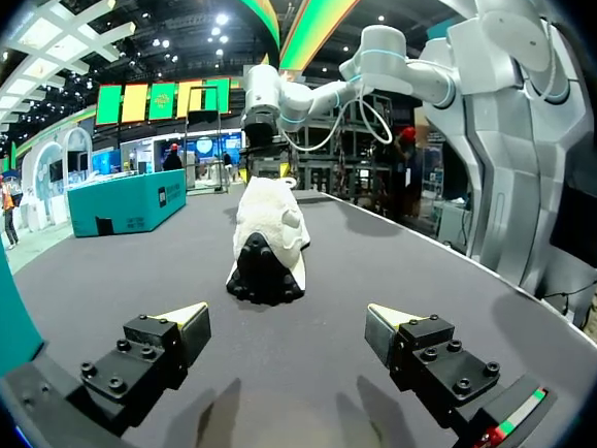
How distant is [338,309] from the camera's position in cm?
21.2

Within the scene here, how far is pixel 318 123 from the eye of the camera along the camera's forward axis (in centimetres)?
244.5

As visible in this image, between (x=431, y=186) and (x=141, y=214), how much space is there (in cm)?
250.2

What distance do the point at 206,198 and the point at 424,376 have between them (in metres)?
0.970

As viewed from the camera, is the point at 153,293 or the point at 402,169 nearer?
the point at 153,293

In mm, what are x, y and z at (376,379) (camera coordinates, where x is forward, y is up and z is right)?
(123, -113, 58)

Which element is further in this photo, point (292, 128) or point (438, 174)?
point (438, 174)

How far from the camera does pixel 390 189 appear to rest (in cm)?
284.5

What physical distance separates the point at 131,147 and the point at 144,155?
0.534 m

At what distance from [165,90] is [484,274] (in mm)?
6251

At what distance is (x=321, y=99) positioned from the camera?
68.3 centimetres

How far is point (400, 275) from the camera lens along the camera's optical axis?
27.7 cm

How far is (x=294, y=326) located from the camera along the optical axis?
0.613 feet

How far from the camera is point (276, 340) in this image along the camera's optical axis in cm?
16.9

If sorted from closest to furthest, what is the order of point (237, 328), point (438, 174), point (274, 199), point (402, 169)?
1. point (237, 328)
2. point (274, 199)
3. point (438, 174)
4. point (402, 169)

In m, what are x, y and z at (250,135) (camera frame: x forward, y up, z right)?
(0.496, 0.216, -0.118)

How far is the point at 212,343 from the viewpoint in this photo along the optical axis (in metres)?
0.158
